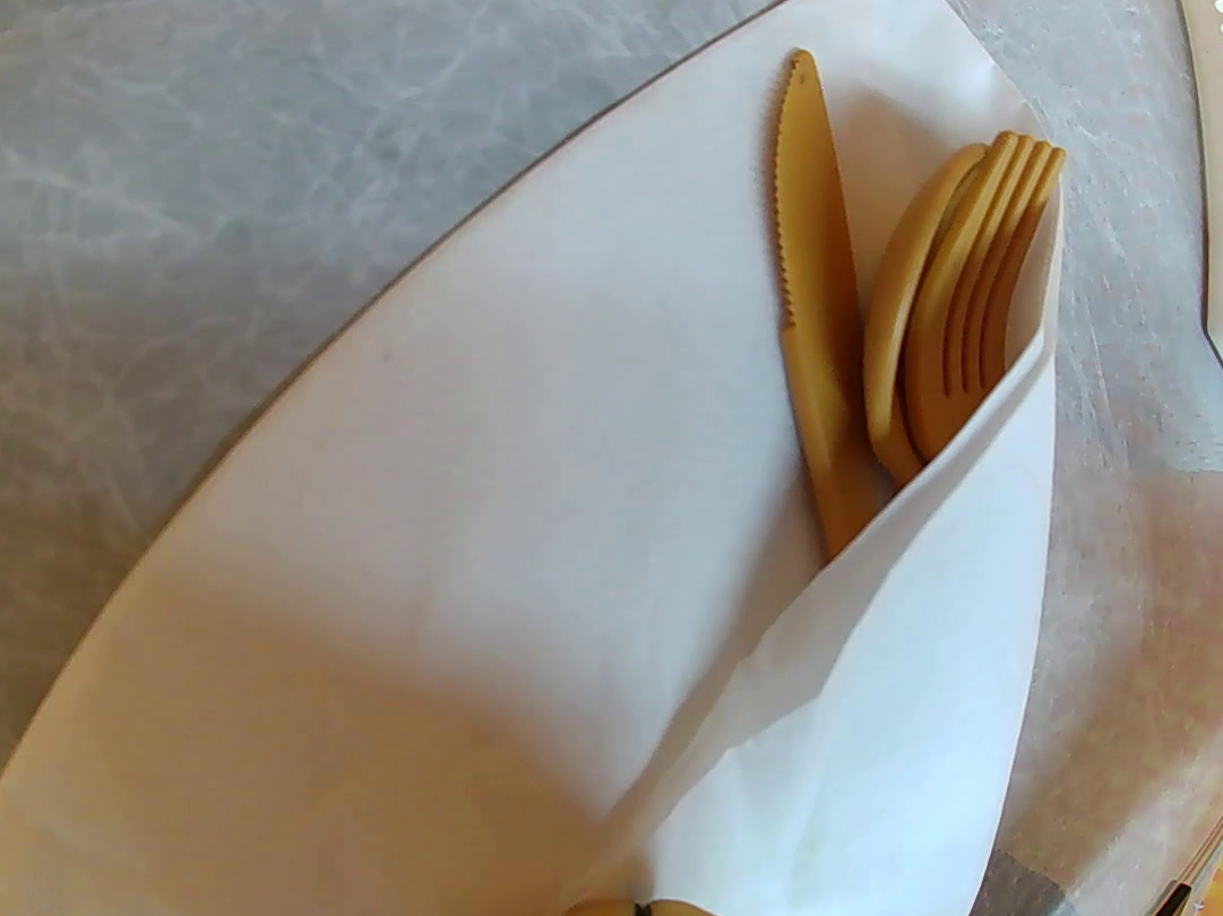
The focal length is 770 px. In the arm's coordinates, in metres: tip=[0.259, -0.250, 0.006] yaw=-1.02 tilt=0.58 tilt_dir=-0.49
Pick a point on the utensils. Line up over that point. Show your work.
Utensils: at (912, 311)
Going straight down, the gripper lands at: (578, 890)
Gap right in the picture ≈ 0.043 m
Gap up in the picture ≈ 0.074 m
Picture right, in the arm's axes = (cos(yaw), sin(yaw)) = (cos(-1.02), sin(-1.02)) = (0.523, -0.852)
Picture up, in the arm's axes = (-sin(yaw), cos(yaw)) = (0.852, 0.523)
Move = gap right · picture right + gap up · picture up = 0.043 · (0.523, -0.852) + 0.074 · (0.852, 0.523) = (0.086, 0.002) m
New position = tip + move = (0.259, -0.250) + (0.086, 0.002) = (0.345, -0.248) m
Distance to move = √(0.086² + 0.002²) = 0.086 m
Lined up before moving (within 0.02 m)? 0.086 ≥ 0.02, so no
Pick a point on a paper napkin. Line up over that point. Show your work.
Paper napkin: at (455, 570)
Going straight down, the gripper lands at: (578, 890)
Gap right in the picture ≈ -0.014 m
Gap up in the picture ≈ 0.045 m
Picture right, in the arm's axes = (cos(yaw), sin(yaw)) = (cos(-1.02), sin(-1.02)) = (0.523, -0.852)
Picture up, in the arm's axes = (-sin(yaw), cos(yaw)) = (0.852, 0.523)
Move = gap right · picture right + gap up · picture up = -0.014 · (0.523, -0.852) + 0.045 · (0.852, 0.523) = (0.031, 0.035) m
New position = tip + move = (0.259, -0.250) + (0.031, 0.035) = (0.290, -0.215) m
Distance to move = √(0.031² + 0.035²) = 0.047 m
Lined up before moving (within 0.02 m)? 0.047 ≥ 0.02, so no
